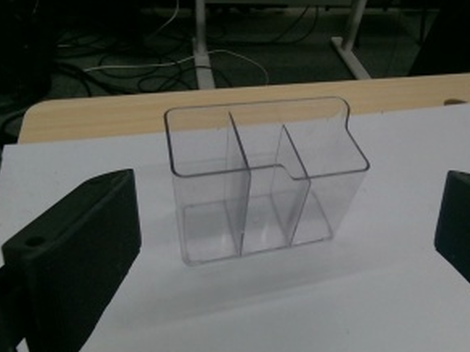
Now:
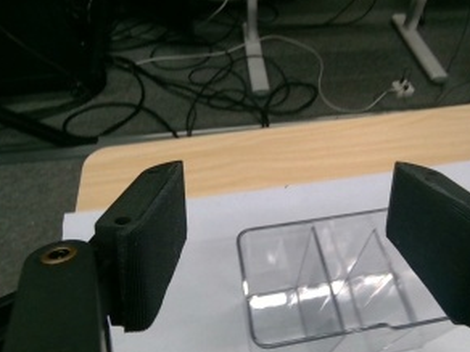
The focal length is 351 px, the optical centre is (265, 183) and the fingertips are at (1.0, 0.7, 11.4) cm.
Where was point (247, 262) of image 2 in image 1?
[172, 138]
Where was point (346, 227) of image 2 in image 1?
[259, 117]
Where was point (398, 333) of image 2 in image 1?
[297, 188]
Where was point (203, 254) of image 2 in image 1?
[142, 176]
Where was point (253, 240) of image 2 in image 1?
[178, 116]
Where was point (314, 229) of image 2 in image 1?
[231, 114]
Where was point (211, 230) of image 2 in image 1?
[149, 158]
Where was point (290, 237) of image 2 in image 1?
[211, 120]
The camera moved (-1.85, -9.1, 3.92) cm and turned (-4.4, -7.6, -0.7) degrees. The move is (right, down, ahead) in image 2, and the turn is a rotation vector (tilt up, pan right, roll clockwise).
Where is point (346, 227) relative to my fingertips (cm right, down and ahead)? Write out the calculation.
Same point in image 1: (259, 117)
Lens distortion: small
Corrected for the turn = (259, 117) rotated by (4.4, 7.6, 0.7) degrees = (307, 88)
Shift in y = 88 - 227 = -139 px
Pixels from centre = 88 - 183 = -95 px
Depth = (focal length * move down - pixels from centre * move ahead) / shift = (351 * (-9.1) - (-95) * 3.92) / (-139) = (-3194.1 - (-372.4)) / (-139) = -2821.7 / (-139) = 20.3 cm
Right of the camera = (x - centre x) * depth / focal length = (346 - 265) * 20.3 / 351 = 4.7 cm
Down from the camera = (y - centre y) * depth / focal length = (227 - 183) * 20.3 / 351 = 2.5 cm
Offset = (right, down, depth) - fingertips = (4.7, 2.5, 20.3) - (1.0, 0.7, 11.4) = (3.7, 1.8, 8.9) cm
Would the fingertips close on that exact spot? no
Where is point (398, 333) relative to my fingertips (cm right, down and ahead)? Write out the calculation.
Same point in image 1: (297, 188)
Lens distortion: small
Corrected for the turn = (297, 188) rotated by (4.4, 7.6, 0.7) degrees = (345, 161)
Shift in y = 161 - 333 = -172 px
Pixels from centre = 161 - 183 = -22 px
Depth = (focal length * move down - pixels from centre * move ahead) / shift = (351 * (-9.1) - (-22) * 3.92) / (-172) = (-3194.1 - (-86.24)) / (-172) = -3107.86 / (-172) = 18.1 cm
Right of the camera = (x - centre x) * depth / focal length = (398 - 265) * 18.1 / 351 = 6.9 cm
Down from the camera = (y - centre y) * depth / focal length = (333 - 183) * 18.1 / 351 = 7.7 cm
Offset = (right, down, depth) - fingertips = (6.9, 7.7, 18.1) - (1.0, 0.7, 11.4) = (5.9, 7.0, 6.7) cm
Would the fingertips close on that exact spot? no
